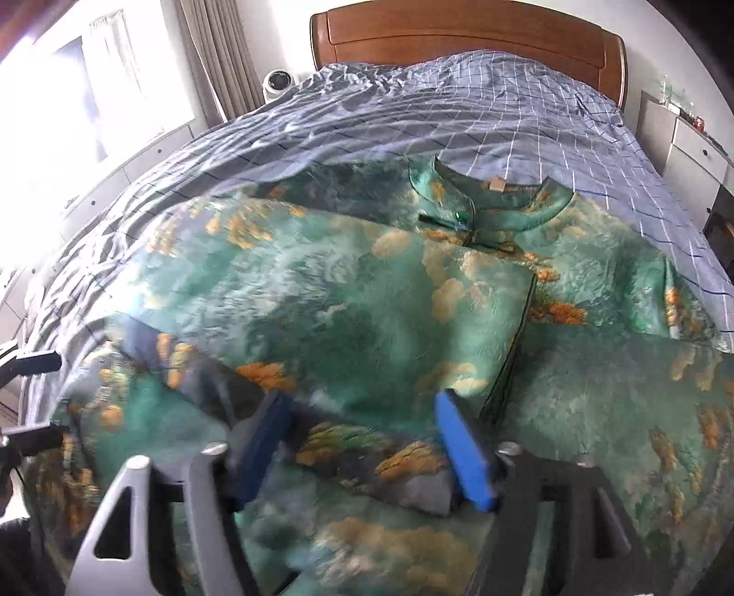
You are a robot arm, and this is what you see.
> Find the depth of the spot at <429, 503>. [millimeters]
102 millimeters
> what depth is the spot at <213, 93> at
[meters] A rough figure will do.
1.56 meters
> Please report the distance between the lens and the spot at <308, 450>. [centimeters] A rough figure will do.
12 centimeters
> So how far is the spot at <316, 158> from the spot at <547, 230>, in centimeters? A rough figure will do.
36 centimeters
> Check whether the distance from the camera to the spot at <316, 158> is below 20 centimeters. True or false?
false
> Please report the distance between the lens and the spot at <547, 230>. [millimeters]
203 millimeters
